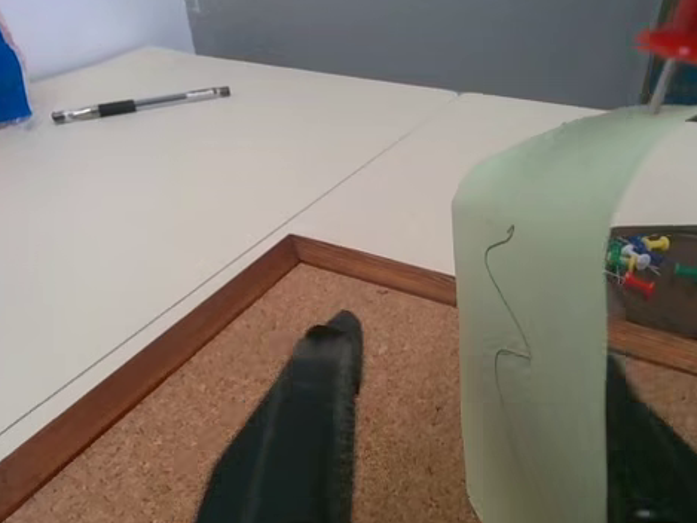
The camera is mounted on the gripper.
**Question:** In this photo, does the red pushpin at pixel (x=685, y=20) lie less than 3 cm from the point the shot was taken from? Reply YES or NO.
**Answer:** NO

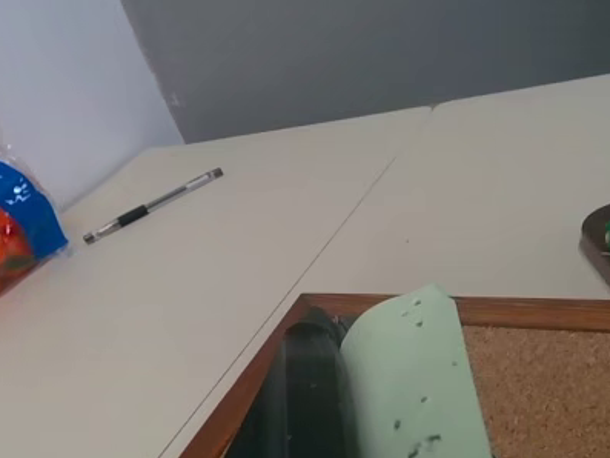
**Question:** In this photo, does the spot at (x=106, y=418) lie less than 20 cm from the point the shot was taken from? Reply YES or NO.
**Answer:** NO

